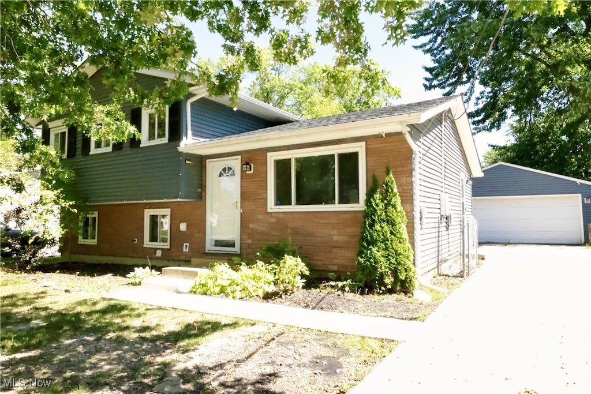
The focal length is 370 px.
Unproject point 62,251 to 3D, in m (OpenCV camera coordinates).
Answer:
(-8.41, 1.98, 13.36)

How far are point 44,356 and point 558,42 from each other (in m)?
26.7

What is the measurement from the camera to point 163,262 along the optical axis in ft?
35.4

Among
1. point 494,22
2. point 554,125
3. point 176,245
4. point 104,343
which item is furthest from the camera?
point 554,125

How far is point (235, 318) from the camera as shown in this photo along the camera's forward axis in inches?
215

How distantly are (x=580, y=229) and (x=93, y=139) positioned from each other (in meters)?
20.8

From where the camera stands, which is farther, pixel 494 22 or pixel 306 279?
pixel 494 22

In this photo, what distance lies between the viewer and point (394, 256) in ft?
22.3

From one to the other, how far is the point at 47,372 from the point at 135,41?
13.7ft

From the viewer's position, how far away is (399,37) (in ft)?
16.3

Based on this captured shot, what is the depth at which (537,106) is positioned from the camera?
25.0m

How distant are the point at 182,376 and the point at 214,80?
154 inches

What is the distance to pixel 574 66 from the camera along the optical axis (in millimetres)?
20516

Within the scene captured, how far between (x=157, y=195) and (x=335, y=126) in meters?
5.35

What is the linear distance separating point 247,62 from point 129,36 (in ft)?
5.54

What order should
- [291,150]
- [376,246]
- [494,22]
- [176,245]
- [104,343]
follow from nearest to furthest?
[104,343]
[376,246]
[291,150]
[176,245]
[494,22]

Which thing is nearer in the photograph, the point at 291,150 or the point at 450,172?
the point at 291,150

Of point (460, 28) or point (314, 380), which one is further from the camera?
point (460, 28)

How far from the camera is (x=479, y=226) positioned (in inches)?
807

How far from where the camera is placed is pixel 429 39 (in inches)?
1028

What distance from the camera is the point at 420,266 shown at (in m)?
7.71

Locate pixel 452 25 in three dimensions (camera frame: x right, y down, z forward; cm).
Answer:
(1060, -1159, 2502)

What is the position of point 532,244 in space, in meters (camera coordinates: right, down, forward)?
(11.71, 2.36, 18.23)
